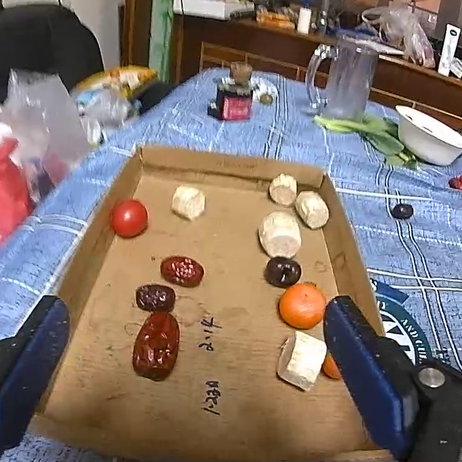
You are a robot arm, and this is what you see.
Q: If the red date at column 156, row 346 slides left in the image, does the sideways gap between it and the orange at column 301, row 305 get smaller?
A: no
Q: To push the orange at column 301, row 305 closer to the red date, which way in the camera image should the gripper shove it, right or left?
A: left
